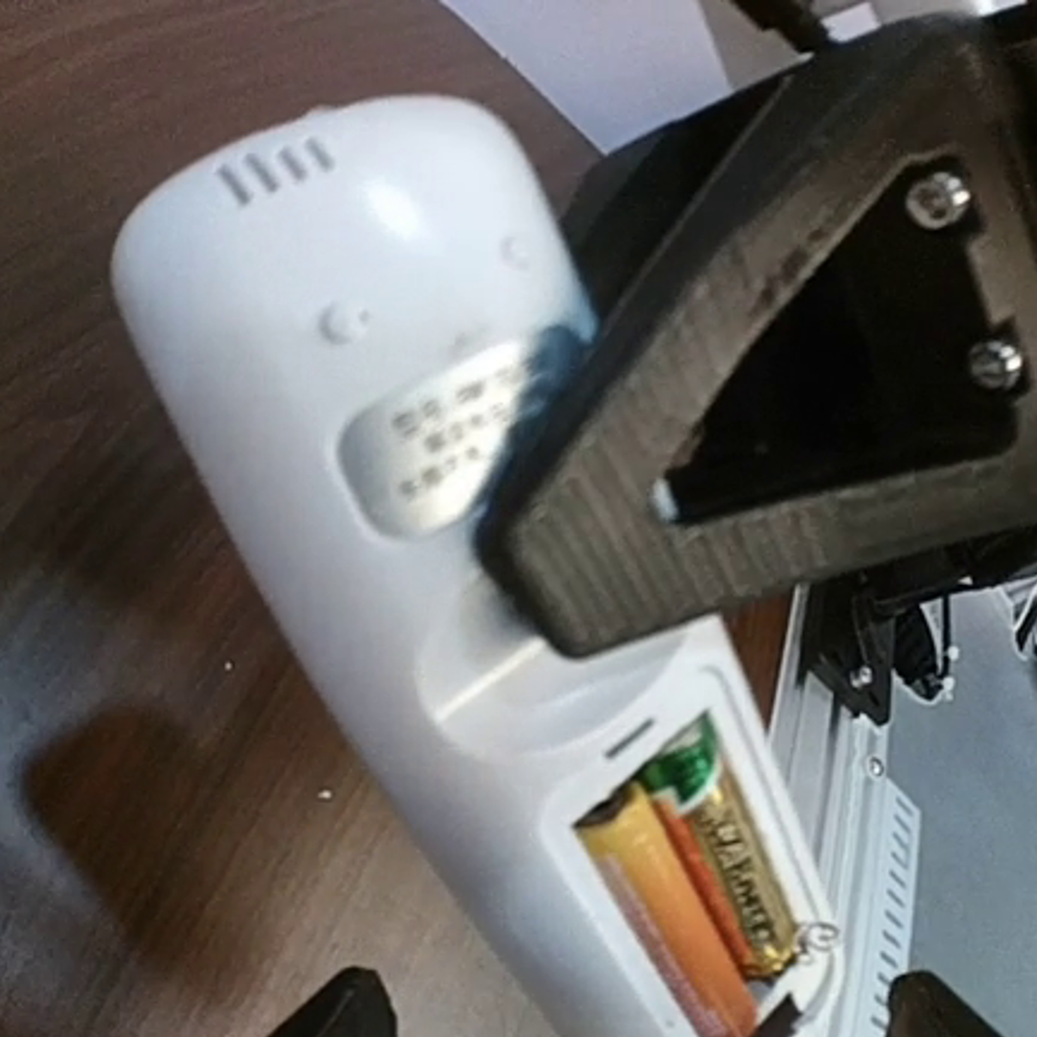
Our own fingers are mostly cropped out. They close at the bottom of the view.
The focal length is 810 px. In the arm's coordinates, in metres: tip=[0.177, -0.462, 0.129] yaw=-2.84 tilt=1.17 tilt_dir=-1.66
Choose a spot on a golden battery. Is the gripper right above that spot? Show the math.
Golden battery: pixel (700, 803)
Spot straight below the gripper: (637, 1016)
Gap right in the picture ≈ -0.009 m (as if seen from straight overhead; perspective puts the point's pixel right of the landing spot)
Gap up in the picture ≈ 0.023 m
Picture right, in the arm's axes = (cos(yaw), sin(yaw)) = (cos(-2.84), sin(-2.84)) = (-0.955, -0.297)
Picture up, in the arm's axes = (-sin(yaw), cos(yaw)) = (0.297, -0.955)
Move = gap right * picture right + gap up * picture up = -0.009 * (-0.955, -0.297) + 0.023 * (0.297, -0.955) = (0.015, -0.019) m
New position = tip + move = (0.177, -0.462) + (0.015, -0.019) = (0.192, -0.481) m
Length of the move = sqrt(0.015^2 + (-0.019)^2) = 0.024 m
Lined up (within 0.02 m)? 0.024 >= 0.02, so no
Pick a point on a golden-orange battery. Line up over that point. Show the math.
Golden-orange battery: pixel (621, 832)
Spot straight below the gripper: (637, 1016)
Gap right in the picture ≈ -0.019 m
Gap up in the picture ≈ 0.017 m
Picture right, in the arm's axes = (cos(yaw), sin(yaw)) = (cos(-2.84), sin(-2.84)) = (-0.955, -0.297)
Picture up, in the arm's axes = (-sin(yaw), cos(yaw)) = (0.297, -0.955)
Move = gap right * picture right + gap up * picture up = -0.019 * (-0.955, -0.297) + 0.017 * (0.297, -0.955) = (0.023, -0.011) m
New position = tip + move = (0.177, -0.462) + (0.023, -0.011) = (0.200, -0.473) m
Length of the move = sqrt(0.023^2 + (-0.011)^2) = 0.025 m
Already lined up (within 0.02 m)? 0.025 >= 0.02, so no
